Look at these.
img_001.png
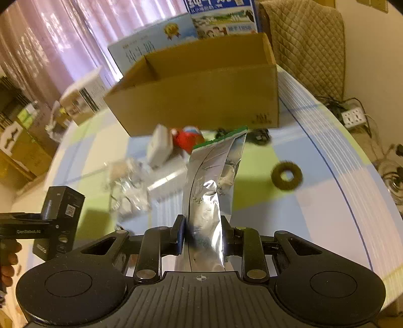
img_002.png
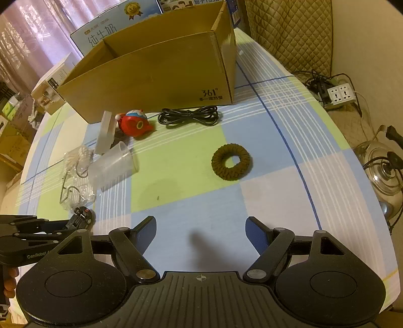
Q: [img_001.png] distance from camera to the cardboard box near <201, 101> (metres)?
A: 0.306 m
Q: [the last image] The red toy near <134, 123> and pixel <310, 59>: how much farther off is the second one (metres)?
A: 0.332 m
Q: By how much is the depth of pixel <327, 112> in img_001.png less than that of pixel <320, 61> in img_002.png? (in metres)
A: 0.288 m
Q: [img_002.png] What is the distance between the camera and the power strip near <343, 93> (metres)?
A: 0.518 m
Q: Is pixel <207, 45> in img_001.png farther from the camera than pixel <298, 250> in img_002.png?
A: Yes
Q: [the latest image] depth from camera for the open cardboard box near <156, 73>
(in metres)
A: 0.241 m
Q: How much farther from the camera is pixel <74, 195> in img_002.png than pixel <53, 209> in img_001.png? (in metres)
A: 0.049 m
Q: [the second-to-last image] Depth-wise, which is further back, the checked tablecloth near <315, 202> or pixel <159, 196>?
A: Pixel <159, 196>
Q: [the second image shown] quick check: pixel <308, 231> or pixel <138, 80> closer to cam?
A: Pixel <308, 231>
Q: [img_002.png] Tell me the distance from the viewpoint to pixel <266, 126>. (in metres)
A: 0.248 m
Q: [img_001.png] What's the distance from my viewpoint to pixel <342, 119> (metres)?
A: 0.587 m
